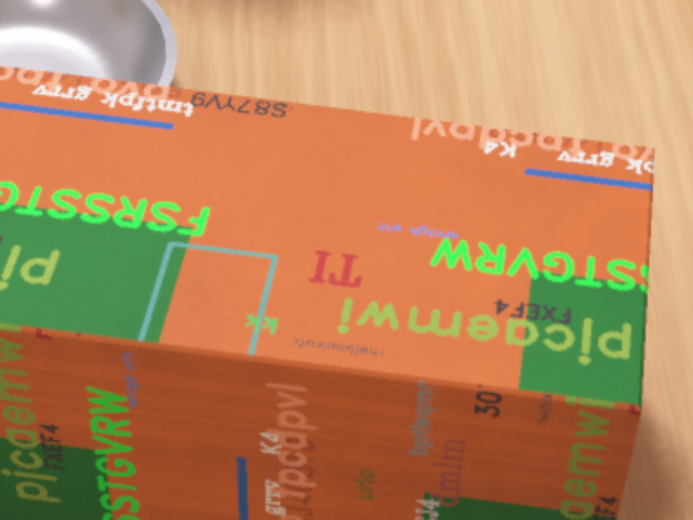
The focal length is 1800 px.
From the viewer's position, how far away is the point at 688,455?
0.429 metres

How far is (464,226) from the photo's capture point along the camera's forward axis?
377 millimetres

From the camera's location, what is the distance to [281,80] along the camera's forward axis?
517 millimetres

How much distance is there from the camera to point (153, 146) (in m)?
0.391

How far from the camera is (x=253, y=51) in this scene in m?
0.525

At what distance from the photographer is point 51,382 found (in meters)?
0.366

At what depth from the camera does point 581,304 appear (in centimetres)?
36.2

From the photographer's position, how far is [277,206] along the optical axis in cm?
37.9
